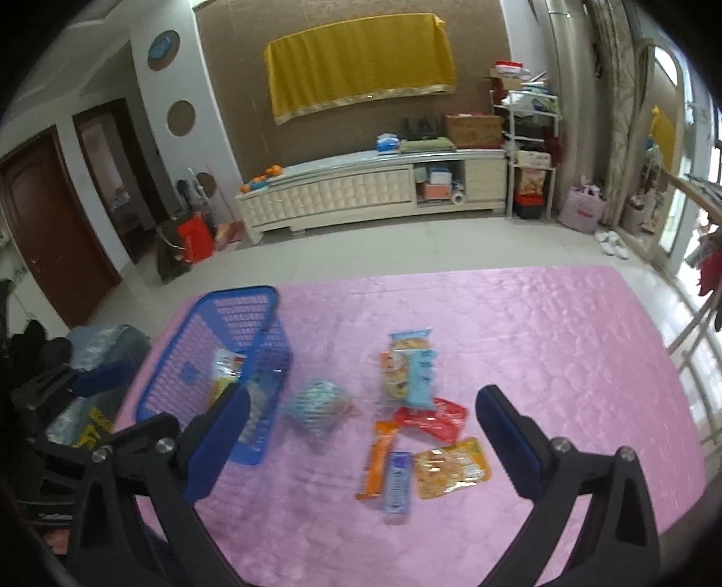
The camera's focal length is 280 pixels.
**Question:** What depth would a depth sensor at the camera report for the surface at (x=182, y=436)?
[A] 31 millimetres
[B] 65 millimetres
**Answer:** B

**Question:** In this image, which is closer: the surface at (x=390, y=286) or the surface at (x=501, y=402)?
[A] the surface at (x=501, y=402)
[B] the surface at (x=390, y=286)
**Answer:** A

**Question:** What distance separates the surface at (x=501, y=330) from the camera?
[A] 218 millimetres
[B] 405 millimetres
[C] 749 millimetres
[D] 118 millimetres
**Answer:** B

